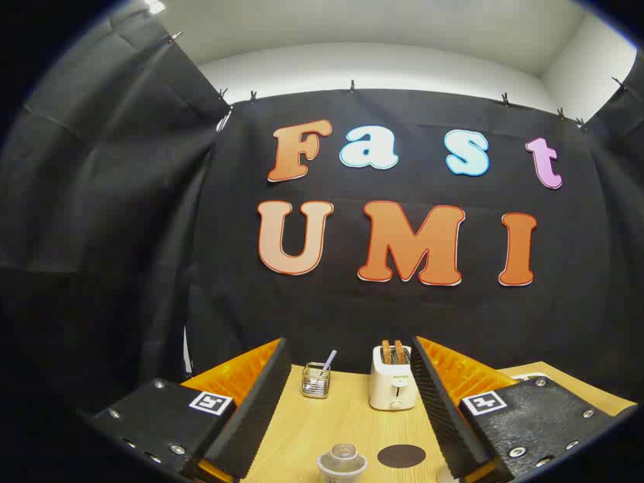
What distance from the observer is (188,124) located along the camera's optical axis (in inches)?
35.14

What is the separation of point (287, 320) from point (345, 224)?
1.414 feet

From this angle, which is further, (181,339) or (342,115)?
(342,115)

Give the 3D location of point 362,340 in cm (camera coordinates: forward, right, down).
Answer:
(76.1, 12.5, 37.3)

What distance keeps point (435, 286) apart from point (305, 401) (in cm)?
55.2

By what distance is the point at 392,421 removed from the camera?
402mm

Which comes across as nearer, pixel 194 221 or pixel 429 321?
pixel 429 321

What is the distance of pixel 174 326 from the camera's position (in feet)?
2.766

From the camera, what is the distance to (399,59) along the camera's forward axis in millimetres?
1132

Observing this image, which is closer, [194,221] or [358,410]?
[358,410]

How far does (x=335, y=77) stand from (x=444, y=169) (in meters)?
0.946

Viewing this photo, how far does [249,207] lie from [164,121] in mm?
562

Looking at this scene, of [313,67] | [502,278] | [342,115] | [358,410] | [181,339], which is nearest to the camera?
[358,410]

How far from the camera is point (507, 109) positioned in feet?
2.704

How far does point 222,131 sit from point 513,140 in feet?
4.607

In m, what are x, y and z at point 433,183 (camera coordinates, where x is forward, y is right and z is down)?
(0.809, 0.391, -0.238)

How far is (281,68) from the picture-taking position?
1298mm

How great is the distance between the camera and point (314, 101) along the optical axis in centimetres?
106.3

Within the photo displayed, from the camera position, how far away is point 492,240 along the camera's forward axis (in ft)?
2.356

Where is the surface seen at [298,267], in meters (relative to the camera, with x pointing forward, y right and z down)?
(0.855, -0.083, 0.101)

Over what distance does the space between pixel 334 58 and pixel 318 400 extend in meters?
1.964

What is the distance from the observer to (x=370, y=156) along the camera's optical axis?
2.935 feet

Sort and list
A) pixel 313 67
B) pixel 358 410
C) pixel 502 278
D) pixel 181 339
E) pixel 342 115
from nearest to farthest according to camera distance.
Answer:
pixel 358 410, pixel 502 278, pixel 181 339, pixel 342 115, pixel 313 67
